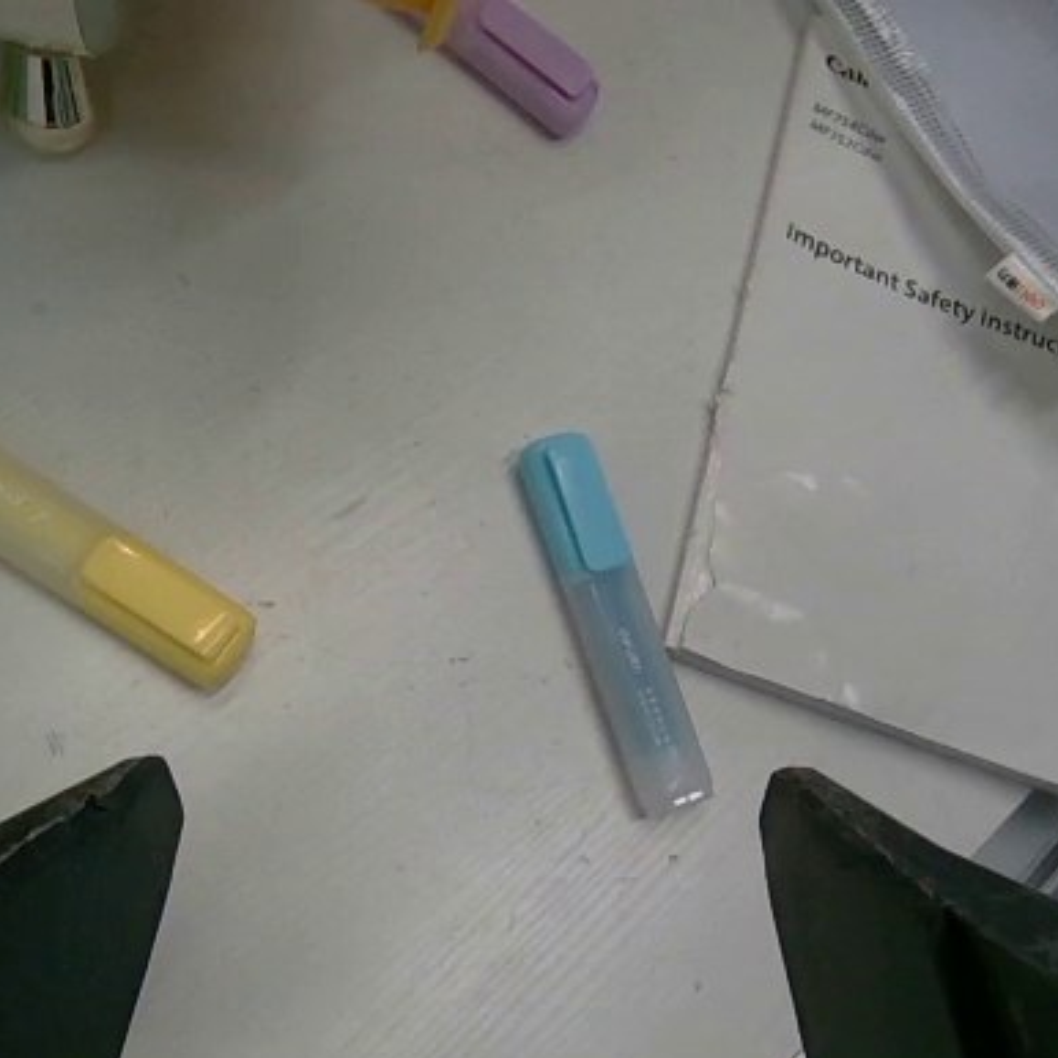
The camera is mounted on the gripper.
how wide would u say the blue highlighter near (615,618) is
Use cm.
2.4 cm
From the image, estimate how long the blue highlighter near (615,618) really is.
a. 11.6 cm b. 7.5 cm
a. 11.6 cm
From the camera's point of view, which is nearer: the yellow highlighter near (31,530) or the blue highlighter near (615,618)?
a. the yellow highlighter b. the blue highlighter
a. the yellow highlighter
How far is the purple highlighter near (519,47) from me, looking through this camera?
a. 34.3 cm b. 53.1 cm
a. 34.3 cm
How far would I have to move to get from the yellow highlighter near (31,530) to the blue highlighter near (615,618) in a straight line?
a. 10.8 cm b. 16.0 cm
b. 16.0 cm
